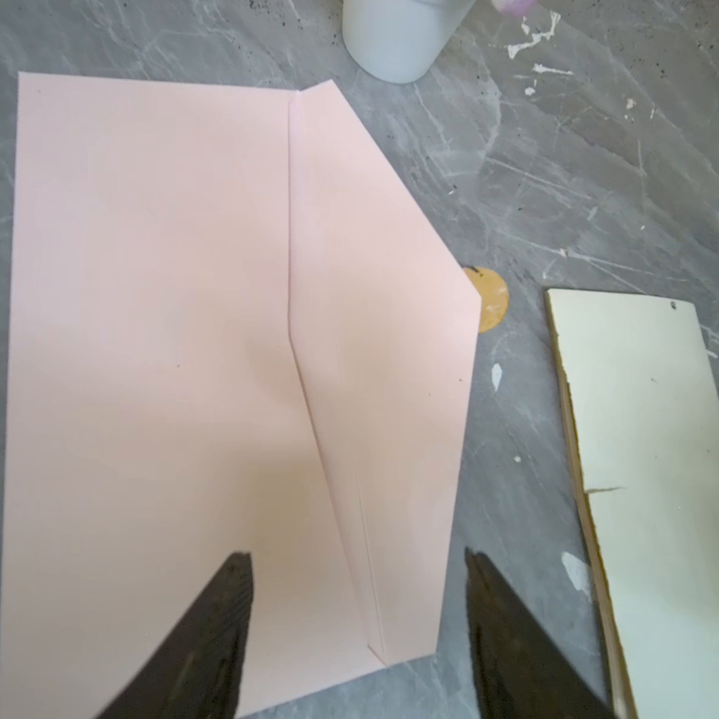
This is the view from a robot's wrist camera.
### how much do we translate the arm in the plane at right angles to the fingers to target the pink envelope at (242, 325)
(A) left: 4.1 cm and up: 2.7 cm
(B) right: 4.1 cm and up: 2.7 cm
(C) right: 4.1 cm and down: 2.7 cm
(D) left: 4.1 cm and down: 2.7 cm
(A)

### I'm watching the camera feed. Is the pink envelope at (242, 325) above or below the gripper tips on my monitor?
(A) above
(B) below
(A)

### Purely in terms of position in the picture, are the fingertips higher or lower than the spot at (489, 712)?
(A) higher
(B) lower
(A)

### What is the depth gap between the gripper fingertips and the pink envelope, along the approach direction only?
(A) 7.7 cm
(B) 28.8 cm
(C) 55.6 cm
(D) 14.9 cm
(A)

